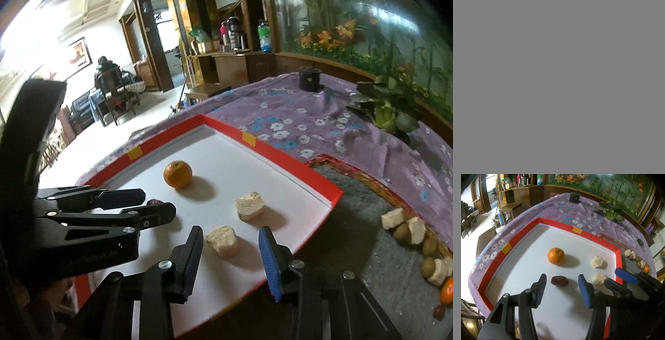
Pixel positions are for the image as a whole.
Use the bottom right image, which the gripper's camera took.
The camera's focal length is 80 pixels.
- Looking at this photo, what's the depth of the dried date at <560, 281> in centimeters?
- 12.7 cm
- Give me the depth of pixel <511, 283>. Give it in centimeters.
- 12.6 cm
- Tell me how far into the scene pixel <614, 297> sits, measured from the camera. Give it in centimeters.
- 6.2 cm
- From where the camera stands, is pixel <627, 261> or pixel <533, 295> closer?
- pixel <533, 295>
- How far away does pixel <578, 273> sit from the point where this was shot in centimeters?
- 15.5 cm
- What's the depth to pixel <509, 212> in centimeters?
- 92.8 cm
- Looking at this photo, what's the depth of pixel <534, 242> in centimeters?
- 18.8 cm
